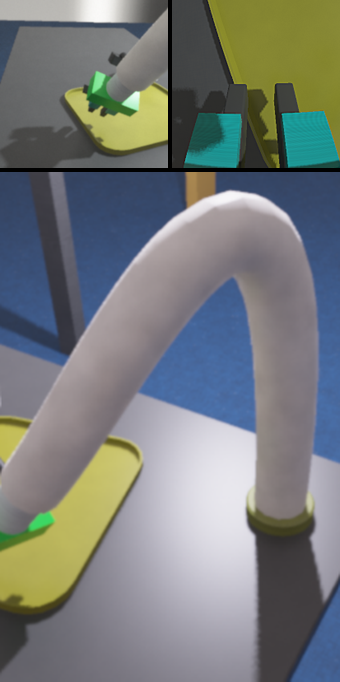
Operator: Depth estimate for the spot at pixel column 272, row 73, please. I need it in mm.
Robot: 143 mm
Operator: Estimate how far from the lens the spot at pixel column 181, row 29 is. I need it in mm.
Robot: 184 mm
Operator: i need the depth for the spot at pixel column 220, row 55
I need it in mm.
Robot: 165 mm
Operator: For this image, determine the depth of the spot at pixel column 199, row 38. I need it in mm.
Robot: 174 mm
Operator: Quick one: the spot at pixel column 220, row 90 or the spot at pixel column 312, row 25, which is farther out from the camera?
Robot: the spot at pixel column 220, row 90
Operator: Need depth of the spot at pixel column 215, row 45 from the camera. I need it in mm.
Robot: 166 mm
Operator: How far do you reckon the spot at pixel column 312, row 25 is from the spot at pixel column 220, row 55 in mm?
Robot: 95 mm
